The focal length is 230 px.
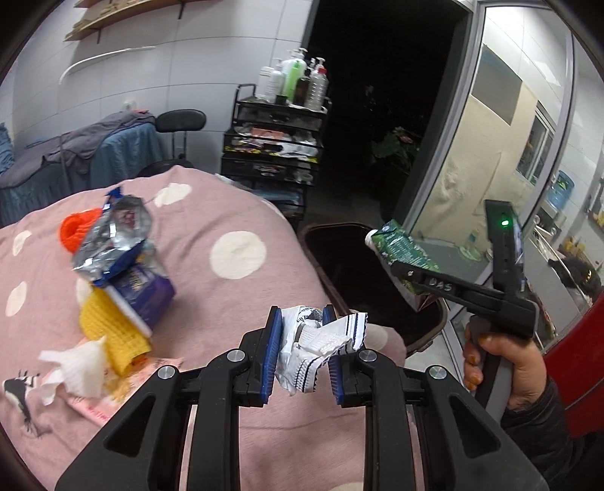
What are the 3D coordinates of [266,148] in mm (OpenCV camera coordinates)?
(-117, -330, 677)

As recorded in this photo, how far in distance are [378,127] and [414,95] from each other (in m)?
0.705

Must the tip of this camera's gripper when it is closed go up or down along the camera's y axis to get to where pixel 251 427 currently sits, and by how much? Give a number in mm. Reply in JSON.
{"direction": "down", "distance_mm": 87}

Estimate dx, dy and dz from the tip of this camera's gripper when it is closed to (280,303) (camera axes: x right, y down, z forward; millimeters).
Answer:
(-23, 14, 95)

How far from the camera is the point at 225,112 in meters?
1.091

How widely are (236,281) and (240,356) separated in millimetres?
171

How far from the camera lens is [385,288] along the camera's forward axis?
19.37 inches

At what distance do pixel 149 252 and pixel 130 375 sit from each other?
0.141 m

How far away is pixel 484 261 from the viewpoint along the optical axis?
1.782 metres

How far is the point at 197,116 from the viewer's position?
0.994 metres

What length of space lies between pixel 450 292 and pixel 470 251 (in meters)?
2.212

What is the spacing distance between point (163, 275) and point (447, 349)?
134.4 cm

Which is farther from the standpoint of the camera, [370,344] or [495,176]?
[495,176]

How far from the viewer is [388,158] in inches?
77.50

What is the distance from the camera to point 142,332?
0.534 ft

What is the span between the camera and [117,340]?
150 mm

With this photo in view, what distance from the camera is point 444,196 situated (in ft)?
4.848

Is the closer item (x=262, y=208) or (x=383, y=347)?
(x=383, y=347)

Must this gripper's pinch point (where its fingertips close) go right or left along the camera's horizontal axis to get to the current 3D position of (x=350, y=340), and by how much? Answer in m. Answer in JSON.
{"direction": "right", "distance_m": 0.018}

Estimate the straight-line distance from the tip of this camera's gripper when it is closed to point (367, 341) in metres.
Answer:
0.118

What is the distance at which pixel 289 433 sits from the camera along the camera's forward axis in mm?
127

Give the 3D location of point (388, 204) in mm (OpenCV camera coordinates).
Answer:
(795, -460, 2037)

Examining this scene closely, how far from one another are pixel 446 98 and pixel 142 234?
1718mm

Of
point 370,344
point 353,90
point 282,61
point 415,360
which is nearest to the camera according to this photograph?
point 370,344

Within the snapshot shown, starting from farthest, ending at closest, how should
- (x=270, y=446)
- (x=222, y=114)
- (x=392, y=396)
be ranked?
(x=222, y=114), (x=270, y=446), (x=392, y=396)

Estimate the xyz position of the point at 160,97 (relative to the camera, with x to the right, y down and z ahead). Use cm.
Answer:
(-84.9, -92.6, 94.6)

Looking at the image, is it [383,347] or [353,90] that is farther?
[353,90]
